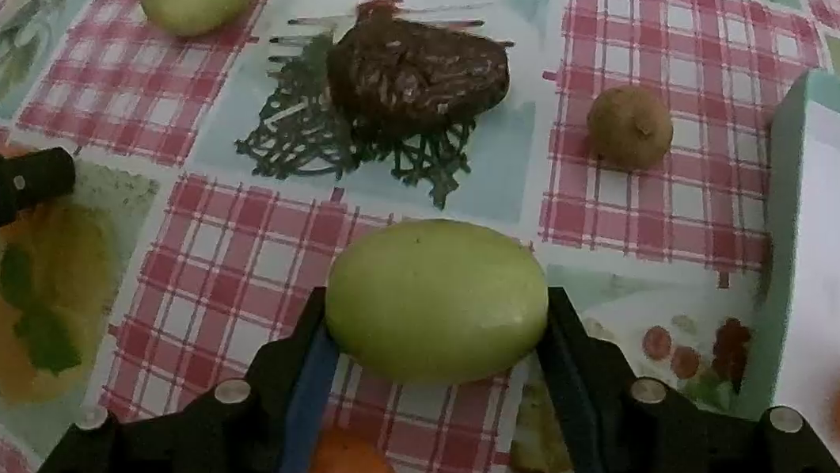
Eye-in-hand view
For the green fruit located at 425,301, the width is 4.9 cm.
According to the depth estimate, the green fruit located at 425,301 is 9.7 cm from the camera.
